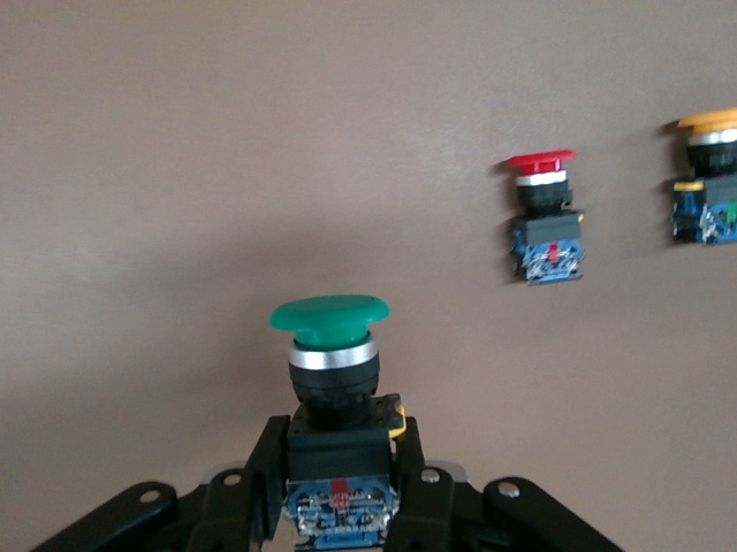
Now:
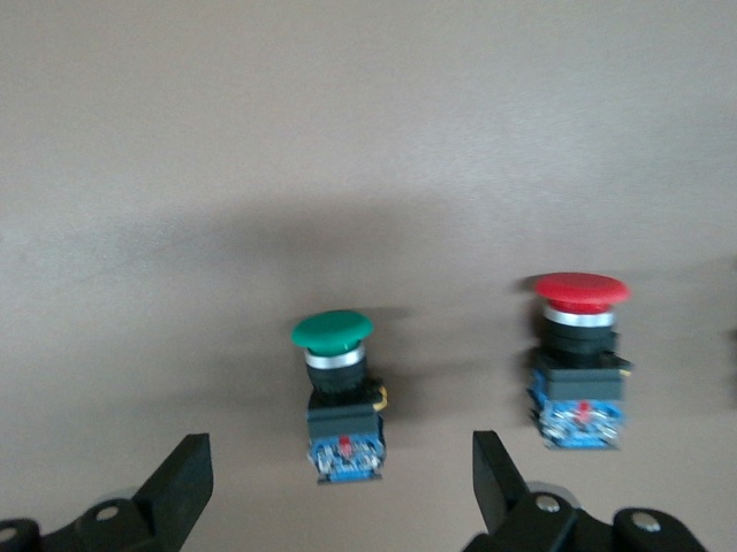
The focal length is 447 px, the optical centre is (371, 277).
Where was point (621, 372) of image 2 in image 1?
[578, 216]
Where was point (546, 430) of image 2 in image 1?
[527, 272]
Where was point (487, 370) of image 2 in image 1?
[479, 241]
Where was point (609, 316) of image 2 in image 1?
[564, 173]
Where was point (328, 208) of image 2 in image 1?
[341, 126]
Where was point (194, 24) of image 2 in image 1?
out of view
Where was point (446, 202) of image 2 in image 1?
[431, 111]
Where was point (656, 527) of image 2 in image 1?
on the gripper
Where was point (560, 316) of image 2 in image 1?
[527, 180]
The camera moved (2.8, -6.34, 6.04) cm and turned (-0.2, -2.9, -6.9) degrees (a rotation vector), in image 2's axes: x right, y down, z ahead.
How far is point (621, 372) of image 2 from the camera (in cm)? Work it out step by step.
Match in image 1: (578, 216)
Lens distortion: small
Corrected for the turn = (578, 216) rotated by (0.2, 2.9, 6.9) degrees = (612, 240)
Shift in y = 240 - 372 = -132 px
Pixels from centre = 240 - 277 = -37 px
Depth = (focal length · move down - pixels from centre · move ahead) / shift = (447 · (-6.34) - (-37) · 6.04) / (-132) = (-2833.98 - (-223.48)) / (-132) = -2610.5 / (-132) = 19.8 cm
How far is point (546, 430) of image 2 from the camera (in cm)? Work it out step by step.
Match in image 1: (527, 272)
Lens distortion: small
Corrected for the turn = (527, 272) rotated by (0.2, 2.9, 6.9) degrees = (552, 291)
Shift in y = 291 - 430 = -139 px
Pixels from centre = 291 - 277 = 14 px
Depth = (focal length · move down - pixels from centre · move ahead) / shift = (447 · (-6.34) - 14 · 6.04) / (-139) = (-2833.98 - 84.56) / (-139) = -2918.54 / (-139) = 21.0 cm
